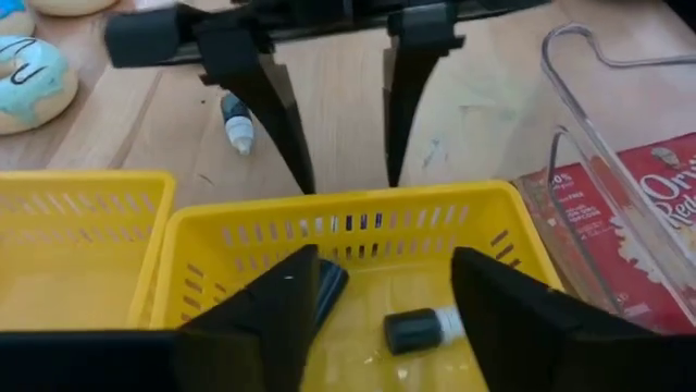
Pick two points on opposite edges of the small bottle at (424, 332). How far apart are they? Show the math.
True size ≈ 1.7 cm
Edge pixels: (420, 310), (427, 347)
Apparent size = √((427 − 420)² + (347 − 310)²) = 38 px
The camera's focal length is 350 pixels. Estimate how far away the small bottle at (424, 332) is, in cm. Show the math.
Distance from the camera = focal length × true size ÷ apparent size = 350 × 1.7 ÷ 38 = 15.7 cm
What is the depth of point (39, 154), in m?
0.231
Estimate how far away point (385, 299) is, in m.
0.184
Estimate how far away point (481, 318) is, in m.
0.085
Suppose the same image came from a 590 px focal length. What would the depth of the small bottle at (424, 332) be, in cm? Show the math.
Distance from the camera = focal length × true size ÷ apparent size = 590 × 1.7 ÷ 38 = 26.4 cm
